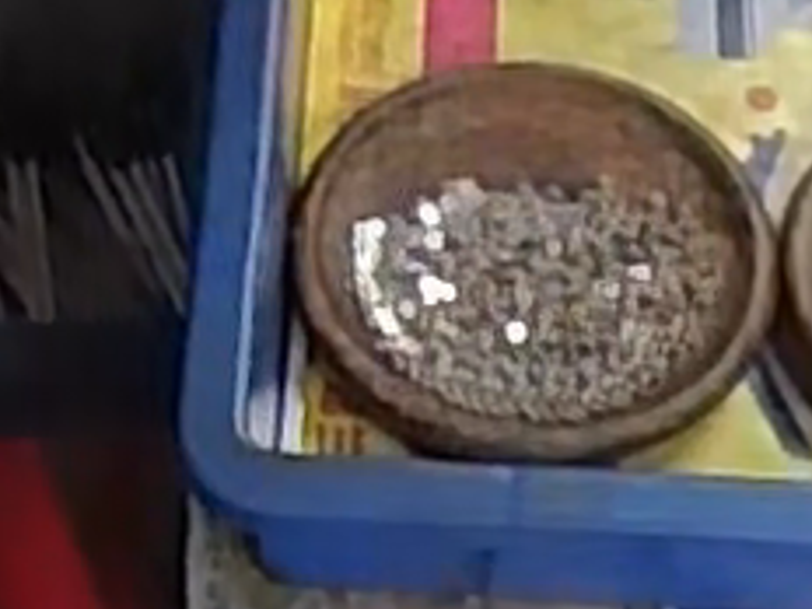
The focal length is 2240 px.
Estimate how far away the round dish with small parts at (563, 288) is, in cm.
56.3
